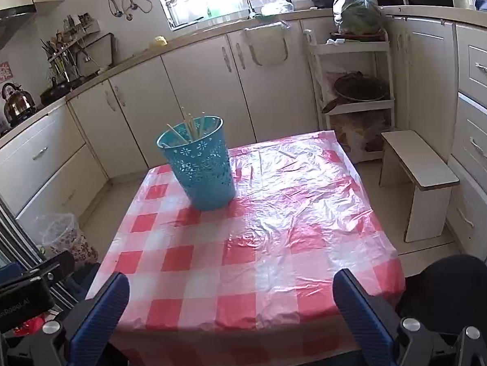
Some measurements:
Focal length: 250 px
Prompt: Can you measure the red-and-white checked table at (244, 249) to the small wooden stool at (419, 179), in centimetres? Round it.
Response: 63cm

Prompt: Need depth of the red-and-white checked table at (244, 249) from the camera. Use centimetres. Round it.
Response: 41cm

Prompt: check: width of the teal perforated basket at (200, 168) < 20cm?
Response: yes

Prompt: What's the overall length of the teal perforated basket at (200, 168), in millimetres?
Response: 205mm

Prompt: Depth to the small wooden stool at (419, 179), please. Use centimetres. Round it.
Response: 63cm

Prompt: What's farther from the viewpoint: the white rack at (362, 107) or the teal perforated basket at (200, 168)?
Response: the white rack

